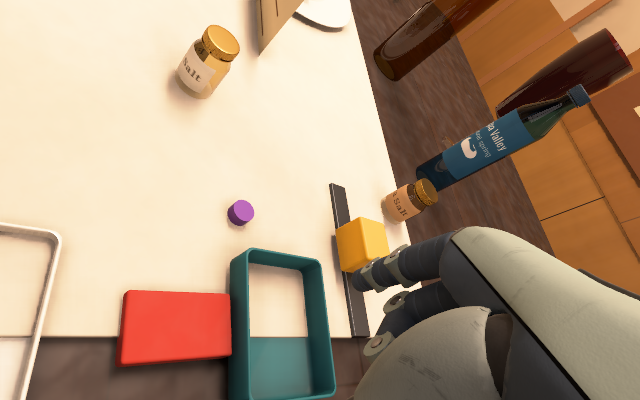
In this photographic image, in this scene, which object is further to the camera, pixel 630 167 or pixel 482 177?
pixel 630 167

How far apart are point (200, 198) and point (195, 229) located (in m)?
0.037

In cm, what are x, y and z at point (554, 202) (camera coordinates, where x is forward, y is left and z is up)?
(197.3, -127.8, -1.4)

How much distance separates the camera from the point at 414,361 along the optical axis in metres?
0.075

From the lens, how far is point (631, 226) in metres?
1.696

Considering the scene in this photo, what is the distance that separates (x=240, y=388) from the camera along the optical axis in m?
0.306

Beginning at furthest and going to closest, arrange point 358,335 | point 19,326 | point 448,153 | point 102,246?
point 448,153
point 358,335
point 102,246
point 19,326

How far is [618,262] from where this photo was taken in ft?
5.604

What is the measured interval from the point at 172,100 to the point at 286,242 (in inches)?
8.30

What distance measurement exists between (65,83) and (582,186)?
2237 mm

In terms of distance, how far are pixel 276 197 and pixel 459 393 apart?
402 millimetres

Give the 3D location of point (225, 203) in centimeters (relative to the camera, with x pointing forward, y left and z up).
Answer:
(40.2, 10.5, -0.4)

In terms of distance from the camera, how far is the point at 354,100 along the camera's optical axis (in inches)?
28.47

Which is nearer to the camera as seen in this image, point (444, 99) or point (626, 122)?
point (444, 99)

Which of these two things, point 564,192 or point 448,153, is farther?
point 564,192

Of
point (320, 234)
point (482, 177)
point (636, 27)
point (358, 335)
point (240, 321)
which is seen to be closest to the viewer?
point (240, 321)

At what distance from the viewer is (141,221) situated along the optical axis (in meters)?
0.331

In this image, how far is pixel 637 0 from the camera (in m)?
1.972

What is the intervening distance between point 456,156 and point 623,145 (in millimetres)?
1633

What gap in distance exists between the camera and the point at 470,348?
2.75 inches

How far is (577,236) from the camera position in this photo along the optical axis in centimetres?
185.6

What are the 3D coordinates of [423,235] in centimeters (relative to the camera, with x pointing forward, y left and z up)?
(68.8, -19.7, -6.8)

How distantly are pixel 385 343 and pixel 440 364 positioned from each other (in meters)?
0.056
